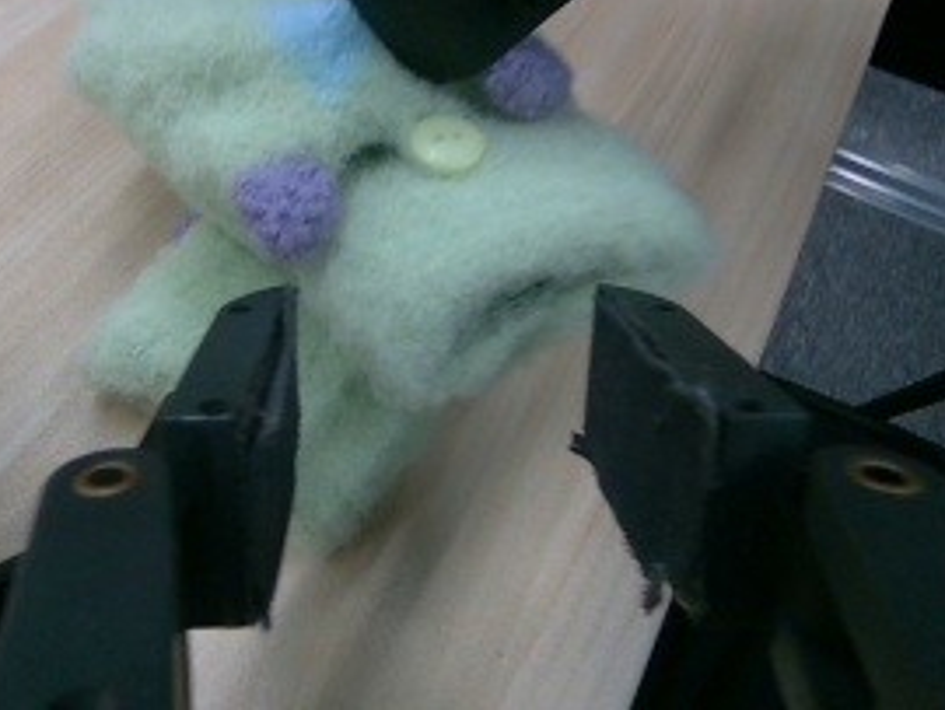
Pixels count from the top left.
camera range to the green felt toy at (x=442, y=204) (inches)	4.5
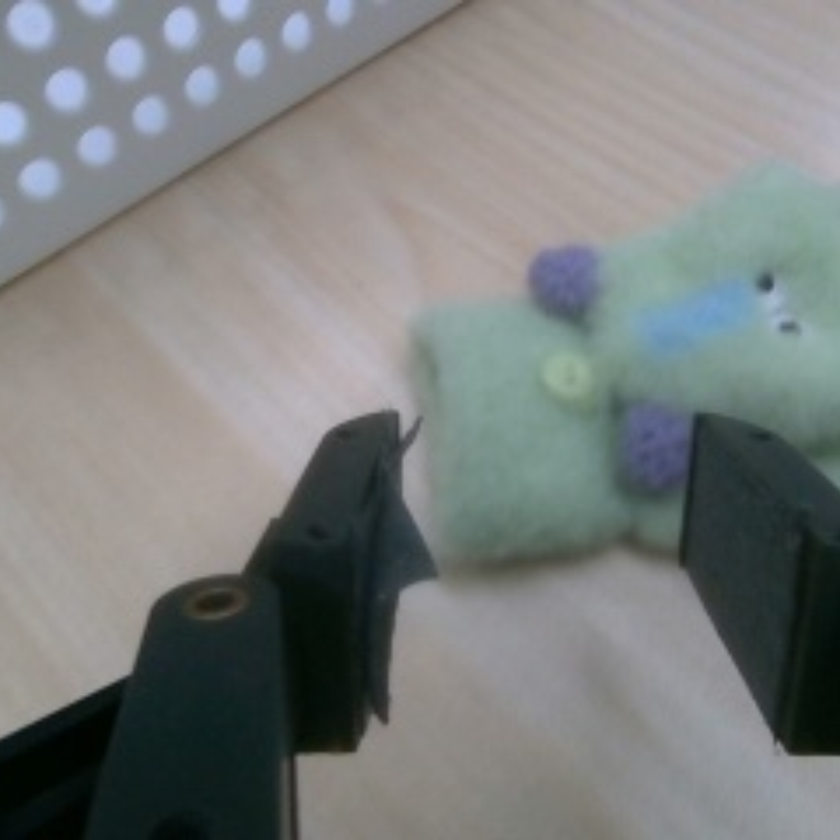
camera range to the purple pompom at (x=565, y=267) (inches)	6.4
